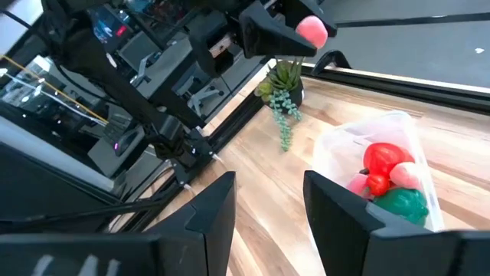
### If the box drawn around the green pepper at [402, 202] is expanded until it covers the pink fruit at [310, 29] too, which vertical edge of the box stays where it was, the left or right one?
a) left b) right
b

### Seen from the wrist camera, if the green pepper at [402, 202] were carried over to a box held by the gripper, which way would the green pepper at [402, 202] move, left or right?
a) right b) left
b

